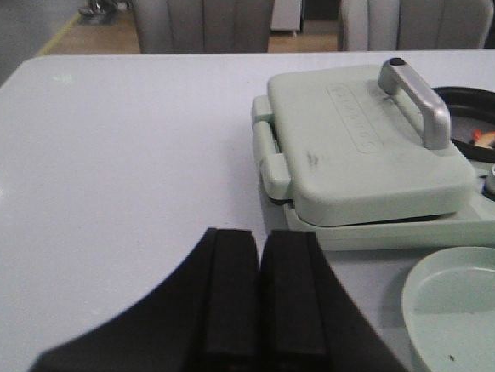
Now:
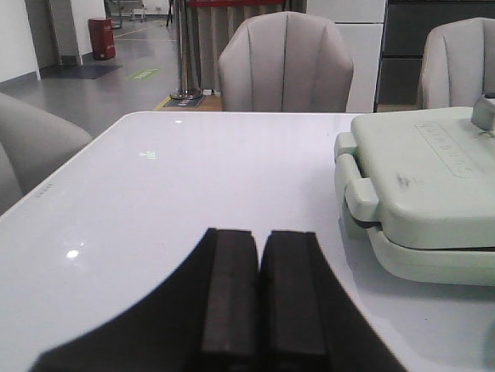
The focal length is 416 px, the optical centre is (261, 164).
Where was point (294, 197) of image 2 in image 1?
[216, 160]
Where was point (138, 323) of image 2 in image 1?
on the gripper
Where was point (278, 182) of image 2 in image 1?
[199, 143]
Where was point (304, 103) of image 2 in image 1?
[227, 29]
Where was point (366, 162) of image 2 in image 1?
[281, 134]
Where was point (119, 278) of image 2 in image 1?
[39, 271]
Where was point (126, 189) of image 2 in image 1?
[35, 162]
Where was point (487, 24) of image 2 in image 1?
out of view
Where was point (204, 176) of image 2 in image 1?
[121, 140]
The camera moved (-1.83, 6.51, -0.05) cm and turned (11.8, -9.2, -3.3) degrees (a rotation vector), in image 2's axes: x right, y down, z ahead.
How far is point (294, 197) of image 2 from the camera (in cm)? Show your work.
In image 1: (216, 160)
Lens distortion: small
With the camera's turn undone = (216, 160) rotated by (-11.8, 9.2, 3.3) degrees = (281, 246)
Disparity in y = 246 - 197 = 49 px
Pixels from centre = 246 - 164 = 82 px
Depth = (focal length * move down - pixels from centre * move ahead) / disparity = (416 * 6.51 - 82 * (-0.05)) / 49 = (2708.16 - (-4.1)) / 49 = 2712.26 / 49 = 55.4 cm
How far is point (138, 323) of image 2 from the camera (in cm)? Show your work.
In image 1: it moves with the camera, so can't triangulate
Depth ~ 7.2 cm
